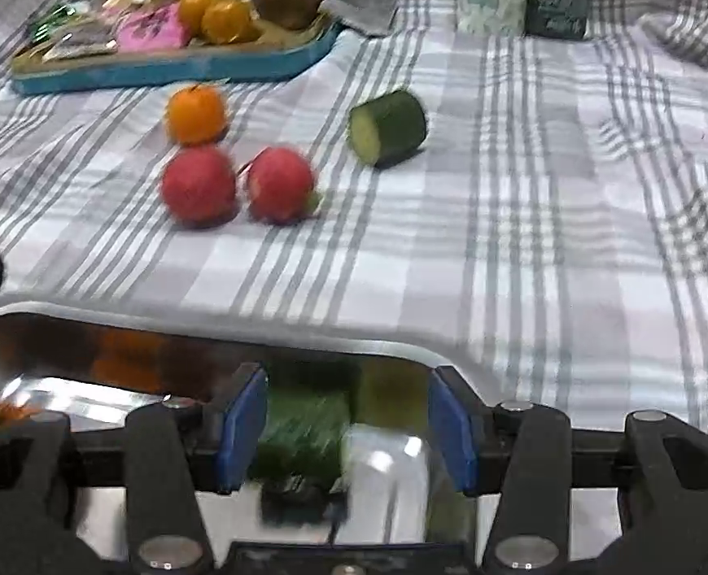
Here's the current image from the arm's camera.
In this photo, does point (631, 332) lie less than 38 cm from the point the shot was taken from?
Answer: yes
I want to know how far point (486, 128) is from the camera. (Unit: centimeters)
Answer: Approximately 36.6 cm.
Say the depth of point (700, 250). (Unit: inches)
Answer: It's 10.4 in away.
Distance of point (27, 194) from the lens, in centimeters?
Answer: Its depth is about 34.0 cm.
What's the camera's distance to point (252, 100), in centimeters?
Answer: 41.6 cm from the camera.
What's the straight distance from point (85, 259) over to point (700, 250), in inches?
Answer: 12.2 in or so.
